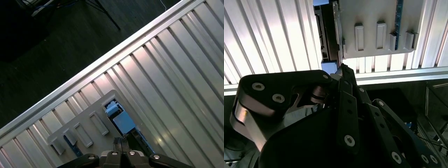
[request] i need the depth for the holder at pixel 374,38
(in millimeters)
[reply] Around 307 millimeters
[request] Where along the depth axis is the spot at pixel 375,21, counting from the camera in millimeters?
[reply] Around 288 millimeters
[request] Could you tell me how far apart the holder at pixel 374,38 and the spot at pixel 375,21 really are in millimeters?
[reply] Around 36 millimeters
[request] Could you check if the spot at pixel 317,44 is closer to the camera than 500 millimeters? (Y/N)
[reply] Y
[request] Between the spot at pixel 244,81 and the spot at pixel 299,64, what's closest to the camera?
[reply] The spot at pixel 244,81
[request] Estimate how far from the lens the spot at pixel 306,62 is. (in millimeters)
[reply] Around 351 millimeters
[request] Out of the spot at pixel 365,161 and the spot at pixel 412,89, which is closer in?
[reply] The spot at pixel 365,161
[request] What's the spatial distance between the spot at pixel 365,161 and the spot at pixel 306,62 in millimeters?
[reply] Around 313 millimeters
